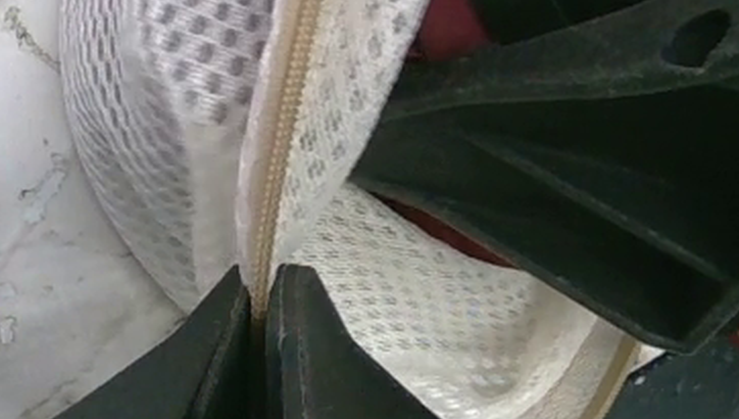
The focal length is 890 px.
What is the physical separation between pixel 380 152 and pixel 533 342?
0.064 metres

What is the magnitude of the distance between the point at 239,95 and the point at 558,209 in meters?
0.064

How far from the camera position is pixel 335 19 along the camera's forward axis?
12.3 centimetres

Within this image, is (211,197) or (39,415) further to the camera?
(39,415)

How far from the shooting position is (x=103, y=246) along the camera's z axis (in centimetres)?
20.3

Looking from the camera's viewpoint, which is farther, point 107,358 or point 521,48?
point 107,358

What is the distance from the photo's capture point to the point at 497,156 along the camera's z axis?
15.3cm

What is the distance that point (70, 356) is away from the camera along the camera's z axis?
0.648 feet

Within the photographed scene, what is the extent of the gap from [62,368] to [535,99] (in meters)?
0.126

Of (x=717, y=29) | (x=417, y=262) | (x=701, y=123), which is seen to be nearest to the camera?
(x=717, y=29)

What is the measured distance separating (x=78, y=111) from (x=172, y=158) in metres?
0.043

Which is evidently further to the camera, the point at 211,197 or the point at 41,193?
the point at 41,193

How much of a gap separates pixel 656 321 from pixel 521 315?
0.148 ft

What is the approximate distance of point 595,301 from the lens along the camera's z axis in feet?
0.517

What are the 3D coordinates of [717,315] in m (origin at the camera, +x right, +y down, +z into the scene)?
(0.055, 0.017, 0.145)

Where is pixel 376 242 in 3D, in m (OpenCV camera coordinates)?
(0.001, 0.006, 0.181)

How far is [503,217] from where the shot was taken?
163 mm

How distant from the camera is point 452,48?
0.492 feet

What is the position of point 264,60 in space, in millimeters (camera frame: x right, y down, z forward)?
(-15, -21, 122)

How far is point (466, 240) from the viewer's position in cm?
18.9

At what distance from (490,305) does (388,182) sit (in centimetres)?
4.6

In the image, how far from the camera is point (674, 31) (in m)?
0.114

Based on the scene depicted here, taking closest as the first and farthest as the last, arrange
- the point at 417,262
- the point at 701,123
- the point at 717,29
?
the point at 717,29 → the point at 701,123 → the point at 417,262
